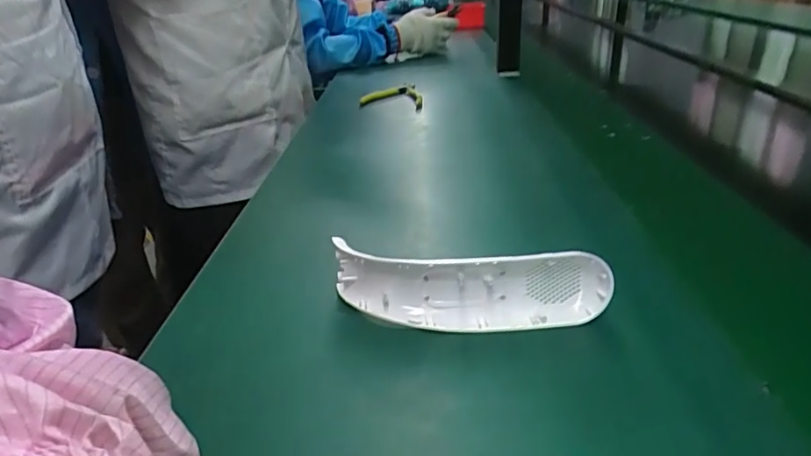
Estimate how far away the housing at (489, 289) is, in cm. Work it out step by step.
Endpoints: (336, 280), (612, 297)
Real size ≈ 19.5 cm
Apparent size = √((612 - 336)² + (297 - 280)²) = 277 px
Focal length ≈ 540 px
Distance = focal length × real size / apparent size = 540 × 19.5 / 277 = 38.0 cm
